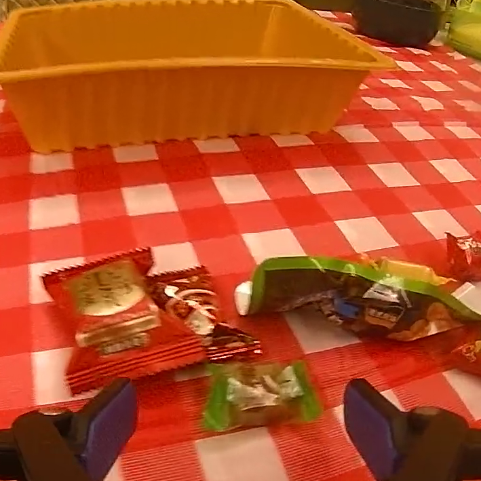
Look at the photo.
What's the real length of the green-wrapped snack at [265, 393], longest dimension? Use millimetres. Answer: At its longest, the green-wrapped snack at [265, 393] measures roughly 39mm.
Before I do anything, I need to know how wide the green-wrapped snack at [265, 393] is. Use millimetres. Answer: The width of the green-wrapped snack at [265, 393] is 23mm.
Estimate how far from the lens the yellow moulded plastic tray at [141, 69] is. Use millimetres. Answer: Looking through the camera, the yellow moulded plastic tray at [141, 69] is about 272mm away.
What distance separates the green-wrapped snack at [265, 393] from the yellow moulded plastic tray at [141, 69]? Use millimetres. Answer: As the crow flies, the green-wrapped snack at [265, 393] to the yellow moulded plastic tray at [141, 69] is 195mm.
